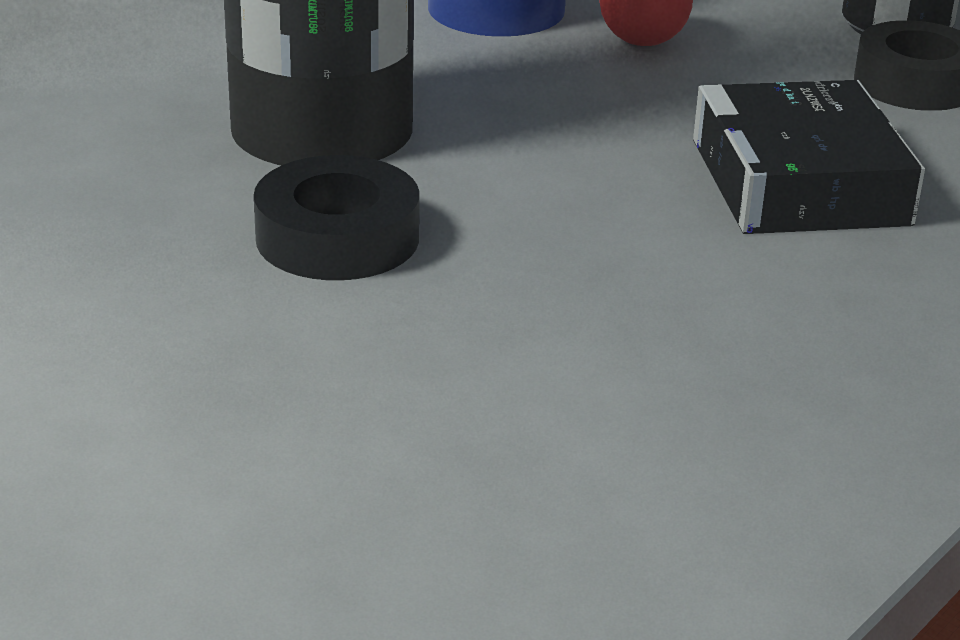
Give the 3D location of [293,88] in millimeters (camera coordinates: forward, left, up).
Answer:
(688, 73, 90)

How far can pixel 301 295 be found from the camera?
24.66 inches

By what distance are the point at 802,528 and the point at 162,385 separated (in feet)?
0.692

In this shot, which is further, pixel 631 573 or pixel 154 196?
pixel 154 196

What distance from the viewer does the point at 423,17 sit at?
0.838m

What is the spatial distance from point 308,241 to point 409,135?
0.117 metres

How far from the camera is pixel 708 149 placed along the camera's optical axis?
71.3 centimetres

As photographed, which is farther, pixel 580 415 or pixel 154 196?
pixel 154 196

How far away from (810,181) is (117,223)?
26.2cm

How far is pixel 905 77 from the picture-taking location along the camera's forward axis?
76.3cm

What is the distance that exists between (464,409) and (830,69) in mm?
318

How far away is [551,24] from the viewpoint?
832 mm

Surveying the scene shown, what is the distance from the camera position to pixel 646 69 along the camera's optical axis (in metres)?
0.796

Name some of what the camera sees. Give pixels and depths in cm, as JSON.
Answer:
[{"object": "box", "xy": [806, 157], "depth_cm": 67.1}]

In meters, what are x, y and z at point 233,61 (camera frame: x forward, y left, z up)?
(0.702, 0.098, 0.103)

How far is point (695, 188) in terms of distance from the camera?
2.305 feet

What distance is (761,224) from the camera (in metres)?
0.670

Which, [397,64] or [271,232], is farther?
[397,64]
